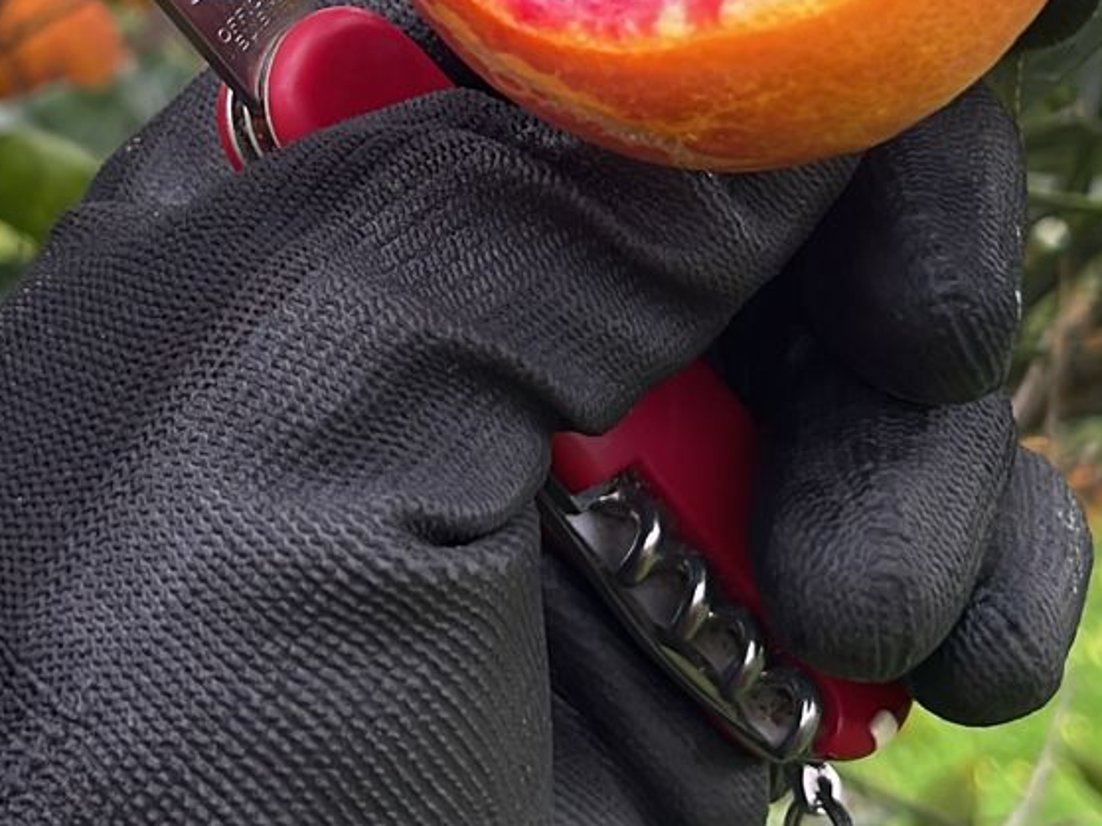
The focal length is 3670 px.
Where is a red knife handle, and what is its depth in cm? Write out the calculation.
Pixel: (654, 435)
Edges: (299, 22), (889, 734)
Span in pixels = sqrt((889 - 299)^2 + (734 - 22)^2) = 925 px
Physical span ≈ 10.1 cm
Distance = focal length * physical span / span in pixels = 3670 * 10.1 / 925 = 40.1 cm
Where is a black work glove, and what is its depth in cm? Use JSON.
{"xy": [364, 676], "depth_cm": 35.2}
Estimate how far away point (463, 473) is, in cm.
36.3
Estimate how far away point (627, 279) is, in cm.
37.2
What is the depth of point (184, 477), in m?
0.359
